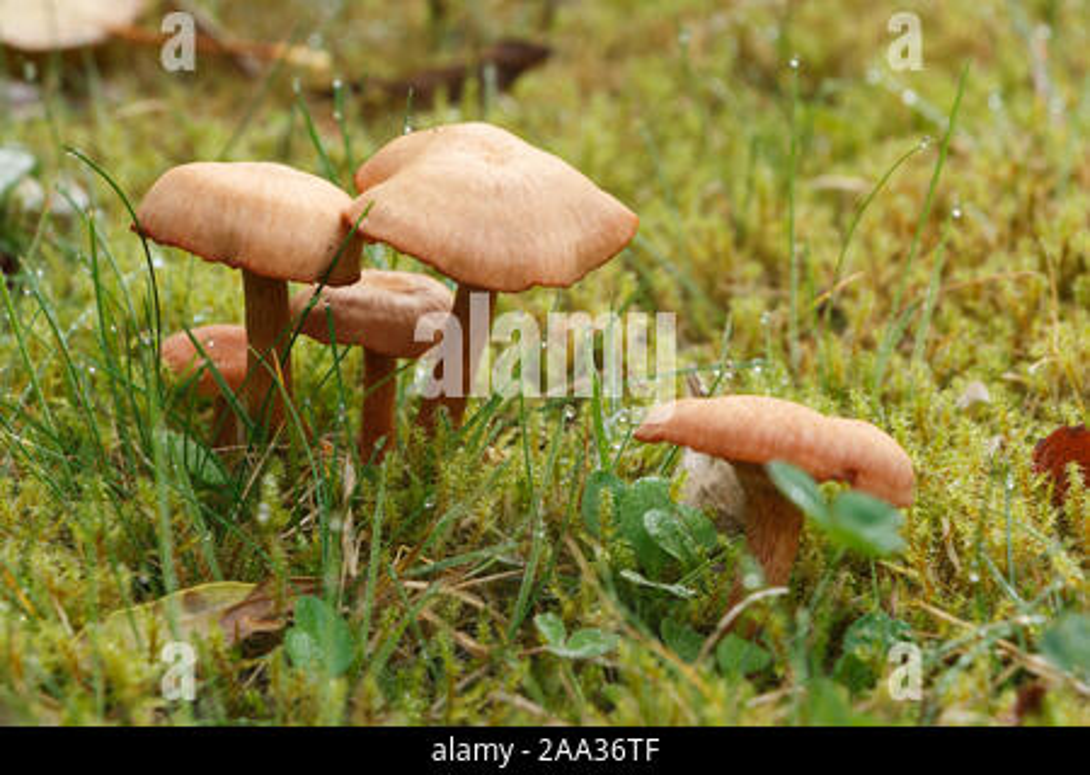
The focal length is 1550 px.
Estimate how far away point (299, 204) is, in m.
0.230
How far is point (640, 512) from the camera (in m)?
0.242
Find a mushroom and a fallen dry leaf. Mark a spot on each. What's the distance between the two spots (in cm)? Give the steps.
Mushroom: pixel (485, 221), depth ~ 22.4 cm
Fallen dry leaf: pixel (202, 616), depth ~ 22.9 cm
Gap in the image plane ~ 7.2 cm
Depth gap = 22.9 - 22.4 = 0.5 cm
Total distance = sqrt(gap in the image plane**2 + depth gap**2) = sqrt(7.2**2 + 0.5**2) = 7.2 cm
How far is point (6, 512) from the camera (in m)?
0.246
